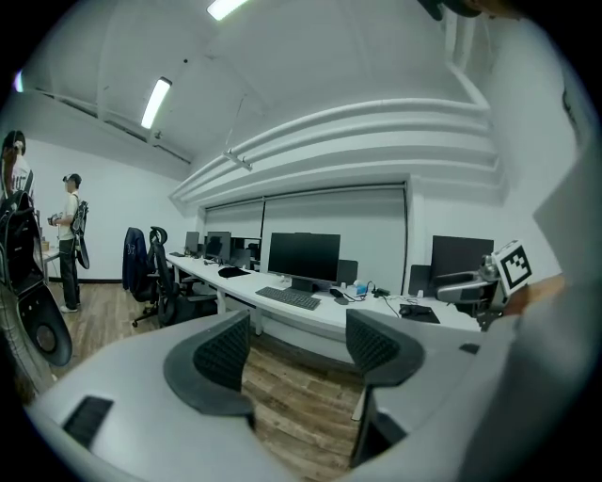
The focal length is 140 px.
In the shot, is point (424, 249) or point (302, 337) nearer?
point (424, 249)

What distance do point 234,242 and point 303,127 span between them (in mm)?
2004

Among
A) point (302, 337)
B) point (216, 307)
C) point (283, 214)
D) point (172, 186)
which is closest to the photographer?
point (216, 307)

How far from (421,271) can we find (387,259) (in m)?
0.382

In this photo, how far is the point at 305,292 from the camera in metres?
1.021

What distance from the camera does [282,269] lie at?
1.067m

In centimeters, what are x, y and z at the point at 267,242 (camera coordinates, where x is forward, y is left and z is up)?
(195.0, 45.4, -2.3)

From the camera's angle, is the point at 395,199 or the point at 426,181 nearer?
the point at 426,181

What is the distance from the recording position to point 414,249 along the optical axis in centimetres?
97.5

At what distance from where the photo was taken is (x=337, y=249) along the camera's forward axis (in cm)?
91.7

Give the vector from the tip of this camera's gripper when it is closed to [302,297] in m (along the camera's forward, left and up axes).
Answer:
(0.754, -0.006, -0.309)

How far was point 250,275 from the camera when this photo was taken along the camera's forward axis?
4.833 ft

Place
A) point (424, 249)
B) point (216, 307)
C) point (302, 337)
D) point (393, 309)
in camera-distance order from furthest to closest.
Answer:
point (302, 337) → point (216, 307) → point (424, 249) → point (393, 309)

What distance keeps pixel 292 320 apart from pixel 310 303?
93.3 cm

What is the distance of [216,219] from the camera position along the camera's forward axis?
2710mm

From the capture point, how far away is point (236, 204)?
93.41 inches

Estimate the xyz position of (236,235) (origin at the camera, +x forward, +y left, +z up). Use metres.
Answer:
(2.320, 1.090, 0.085)

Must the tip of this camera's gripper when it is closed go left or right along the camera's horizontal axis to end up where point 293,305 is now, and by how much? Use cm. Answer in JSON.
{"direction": "left", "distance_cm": 4.4}

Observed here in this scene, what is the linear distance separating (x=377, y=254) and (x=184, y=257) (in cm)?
302.7

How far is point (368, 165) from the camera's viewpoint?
1208 millimetres

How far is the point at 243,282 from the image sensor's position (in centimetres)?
114.4

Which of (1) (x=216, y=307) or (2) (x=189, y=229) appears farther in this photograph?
(2) (x=189, y=229)

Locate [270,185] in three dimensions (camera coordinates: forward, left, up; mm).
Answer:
(1752, 385, 710)

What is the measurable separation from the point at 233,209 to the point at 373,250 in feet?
7.697

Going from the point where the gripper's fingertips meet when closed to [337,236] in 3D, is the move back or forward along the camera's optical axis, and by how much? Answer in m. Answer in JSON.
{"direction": "forward", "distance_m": 0.817}

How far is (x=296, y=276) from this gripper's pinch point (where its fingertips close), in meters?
0.926

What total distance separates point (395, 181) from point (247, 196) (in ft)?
6.528
